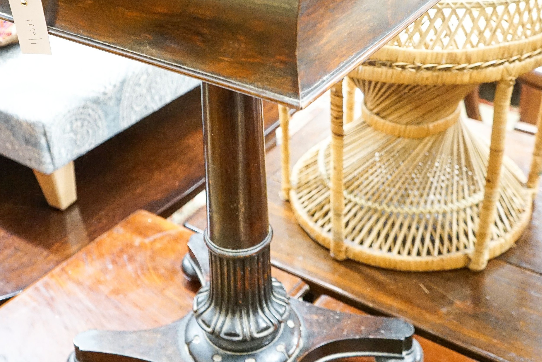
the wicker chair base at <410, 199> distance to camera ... 5 feet.
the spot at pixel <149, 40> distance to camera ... 3 feet.
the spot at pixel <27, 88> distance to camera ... 6 feet.
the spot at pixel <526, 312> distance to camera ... 5 feet.
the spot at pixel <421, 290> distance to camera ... 5 feet.
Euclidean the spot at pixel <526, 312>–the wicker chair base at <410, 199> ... 1 foot.
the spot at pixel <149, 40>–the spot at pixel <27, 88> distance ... 3 feet.
